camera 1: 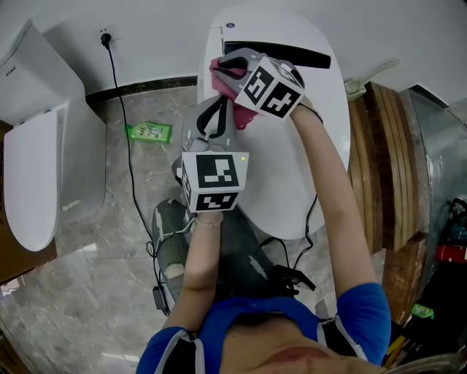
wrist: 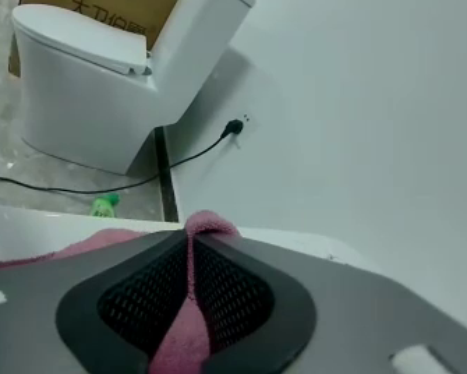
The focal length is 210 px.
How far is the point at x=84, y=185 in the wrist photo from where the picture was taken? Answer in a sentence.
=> The point at x=84, y=185 in the wrist photo lies at roughly 60.9 centimetres from the camera.
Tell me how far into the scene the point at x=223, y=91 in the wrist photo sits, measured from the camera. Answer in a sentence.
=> The point at x=223, y=91 in the wrist photo appears at a camera distance of 61.9 centimetres.
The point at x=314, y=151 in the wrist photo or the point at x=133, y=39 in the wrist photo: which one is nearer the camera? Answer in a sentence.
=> Of the point at x=314, y=151 in the wrist photo and the point at x=133, y=39 in the wrist photo, the lower depth value goes to the point at x=314, y=151 in the wrist photo.
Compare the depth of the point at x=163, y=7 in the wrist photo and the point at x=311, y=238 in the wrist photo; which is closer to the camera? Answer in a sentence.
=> Of the point at x=163, y=7 in the wrist photo and the point at x=311, y=238 in the wrist photo, nearest the camera position is the point at x=311, y=238 in the wrist photo.
